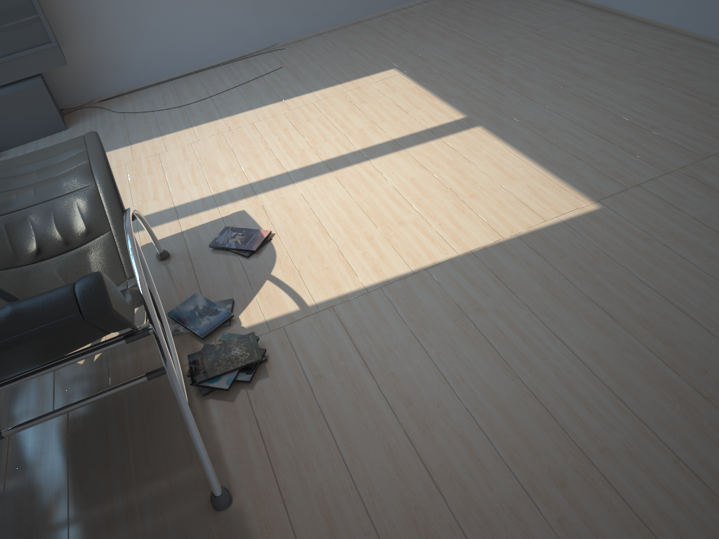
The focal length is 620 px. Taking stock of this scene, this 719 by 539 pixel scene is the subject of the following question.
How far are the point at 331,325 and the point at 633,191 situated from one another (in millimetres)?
1740

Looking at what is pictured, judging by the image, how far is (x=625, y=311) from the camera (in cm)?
260

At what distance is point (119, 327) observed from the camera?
1.91 meters

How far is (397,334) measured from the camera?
8.97ft

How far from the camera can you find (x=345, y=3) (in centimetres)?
620

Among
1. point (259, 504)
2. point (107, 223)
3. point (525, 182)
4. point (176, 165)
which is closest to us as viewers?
point (259, 504)

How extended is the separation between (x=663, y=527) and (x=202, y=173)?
3449 mm

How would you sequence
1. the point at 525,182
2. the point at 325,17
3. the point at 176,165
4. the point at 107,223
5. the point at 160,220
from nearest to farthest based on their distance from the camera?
the point at 107,223 < the point at 525,182 < the point at 160,220 < the point at 176,165 < the point at 325,17

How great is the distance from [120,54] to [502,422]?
5.04m

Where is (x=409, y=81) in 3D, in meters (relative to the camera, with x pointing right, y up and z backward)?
(0.40, 1.49, -4.93)

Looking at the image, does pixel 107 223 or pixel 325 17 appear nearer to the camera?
pixel 107 223

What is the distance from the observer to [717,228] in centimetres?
291

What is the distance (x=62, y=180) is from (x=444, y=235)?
189 cm

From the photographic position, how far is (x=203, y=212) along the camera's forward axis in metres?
3.88

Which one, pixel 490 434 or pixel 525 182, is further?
pixel 525 182

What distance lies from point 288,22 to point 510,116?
293cm

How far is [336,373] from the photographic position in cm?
262

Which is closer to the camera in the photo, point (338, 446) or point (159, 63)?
point (338, 446)

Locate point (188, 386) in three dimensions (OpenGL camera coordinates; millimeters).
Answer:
(-744, -509, -2709)

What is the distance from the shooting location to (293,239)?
11.3 ft

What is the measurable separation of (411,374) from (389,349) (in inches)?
7.1

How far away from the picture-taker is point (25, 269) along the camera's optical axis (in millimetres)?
2766

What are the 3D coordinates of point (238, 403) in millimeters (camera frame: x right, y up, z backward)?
(-502, -555, -2582)
